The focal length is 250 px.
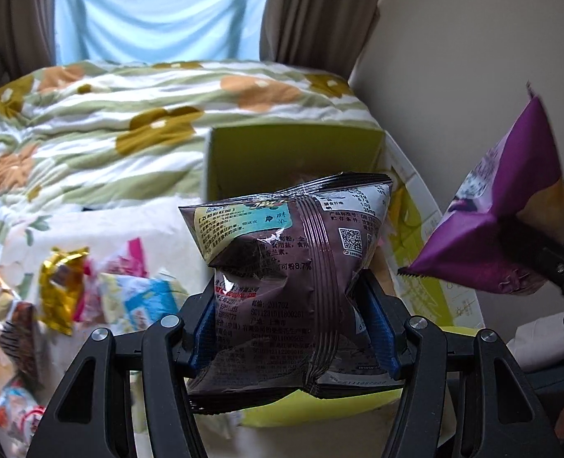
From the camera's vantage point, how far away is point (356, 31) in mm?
959

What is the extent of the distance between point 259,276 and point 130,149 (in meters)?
0.72

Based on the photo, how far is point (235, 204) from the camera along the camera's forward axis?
105 millimetres

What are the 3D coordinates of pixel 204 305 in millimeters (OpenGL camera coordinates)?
(-28, -27, -85)

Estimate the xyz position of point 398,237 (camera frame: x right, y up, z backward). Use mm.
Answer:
(159, -14, -322)

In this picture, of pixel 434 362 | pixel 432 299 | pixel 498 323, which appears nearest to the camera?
pixel 434 362

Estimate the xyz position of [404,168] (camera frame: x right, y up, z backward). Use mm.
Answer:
(165, 80, -308)

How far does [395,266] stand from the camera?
0.32 meters

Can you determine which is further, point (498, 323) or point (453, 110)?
point (453, 110)

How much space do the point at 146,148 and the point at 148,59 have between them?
0.82 m

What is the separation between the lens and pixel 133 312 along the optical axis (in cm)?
19.5

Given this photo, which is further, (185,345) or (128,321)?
(128,321)

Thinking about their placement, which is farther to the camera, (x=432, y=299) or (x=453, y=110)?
(x=453, y=110)

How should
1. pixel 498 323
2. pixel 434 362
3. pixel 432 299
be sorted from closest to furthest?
pixel 434 362 → pixel 432 299 → pixel 498 323

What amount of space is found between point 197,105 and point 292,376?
2.811 ft

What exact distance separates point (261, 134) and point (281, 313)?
259 mm

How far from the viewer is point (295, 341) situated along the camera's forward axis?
81mm

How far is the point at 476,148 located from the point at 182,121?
2.975ft

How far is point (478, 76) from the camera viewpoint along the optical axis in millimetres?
479

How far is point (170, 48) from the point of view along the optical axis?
98.1 centimetres

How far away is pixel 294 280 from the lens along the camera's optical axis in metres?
0.08

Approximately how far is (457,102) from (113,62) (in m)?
1.57

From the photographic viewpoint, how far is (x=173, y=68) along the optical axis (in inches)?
34.04
